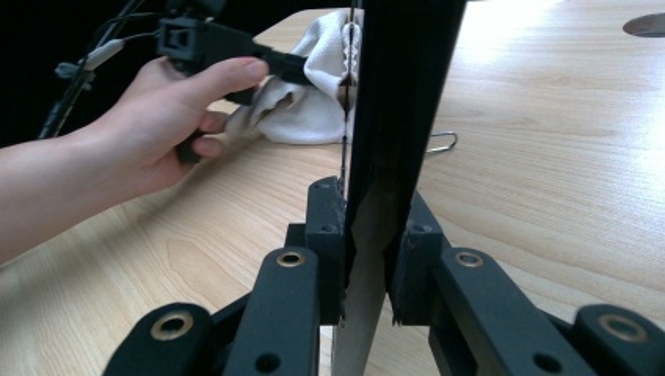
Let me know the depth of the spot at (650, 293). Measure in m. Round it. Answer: The spot at (650, 293) sits about 0.15 metres away.
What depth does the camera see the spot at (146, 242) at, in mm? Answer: 271 millimetres from the camera.
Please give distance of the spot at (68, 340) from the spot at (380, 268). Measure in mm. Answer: I get 241 millimetres.
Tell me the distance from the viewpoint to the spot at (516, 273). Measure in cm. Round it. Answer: I'd say 17 centimetres.
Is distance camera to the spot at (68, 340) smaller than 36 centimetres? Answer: yes
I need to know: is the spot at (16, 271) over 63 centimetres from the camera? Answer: no
